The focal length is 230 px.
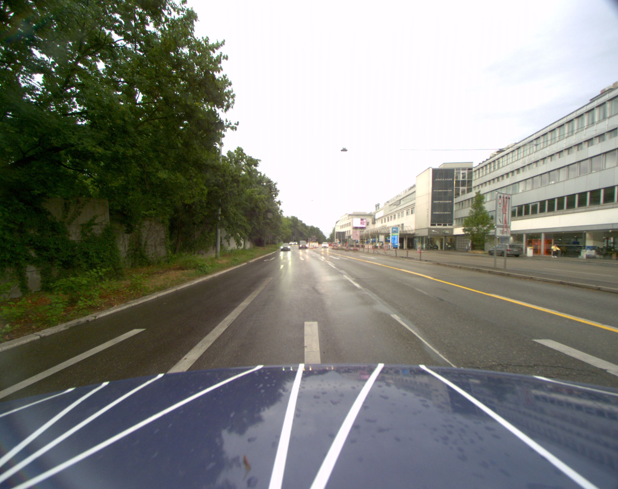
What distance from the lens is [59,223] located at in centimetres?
768

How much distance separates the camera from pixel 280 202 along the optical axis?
1624 inches

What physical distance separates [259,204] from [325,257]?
33.8ft

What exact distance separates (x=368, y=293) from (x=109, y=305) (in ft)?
24.7

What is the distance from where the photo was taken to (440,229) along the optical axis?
54.5 metres

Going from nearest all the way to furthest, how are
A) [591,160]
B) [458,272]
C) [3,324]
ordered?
[3,324] → [458,272] → [591,160]

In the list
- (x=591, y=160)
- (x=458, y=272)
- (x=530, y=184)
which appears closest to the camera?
(x=458, y=272)

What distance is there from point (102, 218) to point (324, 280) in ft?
29.0

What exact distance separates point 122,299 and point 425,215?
61033 mm

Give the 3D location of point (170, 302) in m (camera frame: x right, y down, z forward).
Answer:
(-4.33, 1.82, 7.19)

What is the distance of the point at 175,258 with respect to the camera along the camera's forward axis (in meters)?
13.8

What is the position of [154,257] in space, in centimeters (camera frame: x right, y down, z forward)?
(-871, 73, 1295)

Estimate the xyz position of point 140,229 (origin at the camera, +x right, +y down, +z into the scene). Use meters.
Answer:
(-9.14, -0.82, 12.46)

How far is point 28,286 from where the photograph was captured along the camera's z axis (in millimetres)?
6940

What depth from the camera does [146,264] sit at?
12.6 metres

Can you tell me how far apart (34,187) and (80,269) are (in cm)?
278

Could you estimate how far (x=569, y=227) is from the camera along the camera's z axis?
27607 mm

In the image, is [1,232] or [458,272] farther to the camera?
[458,272]

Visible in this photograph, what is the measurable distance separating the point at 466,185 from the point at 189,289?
62.0 metres

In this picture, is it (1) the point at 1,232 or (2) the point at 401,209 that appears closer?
(1) the point at 1,232

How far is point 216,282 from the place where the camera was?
10452 millimetres

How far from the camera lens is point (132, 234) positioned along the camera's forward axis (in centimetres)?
1103

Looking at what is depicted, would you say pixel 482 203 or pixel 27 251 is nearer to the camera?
pixel 27 251
